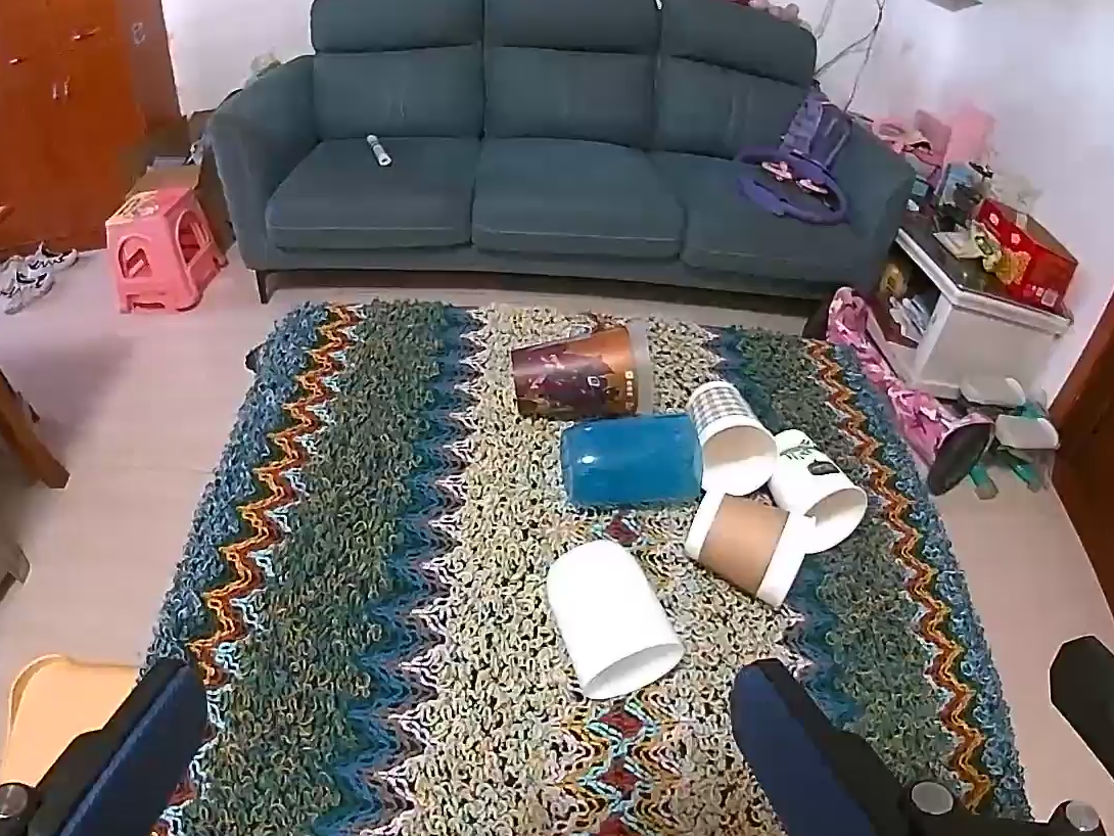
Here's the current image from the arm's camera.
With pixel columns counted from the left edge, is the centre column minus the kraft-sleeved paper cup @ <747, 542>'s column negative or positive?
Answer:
negative
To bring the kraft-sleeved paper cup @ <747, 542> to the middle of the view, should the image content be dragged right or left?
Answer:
left
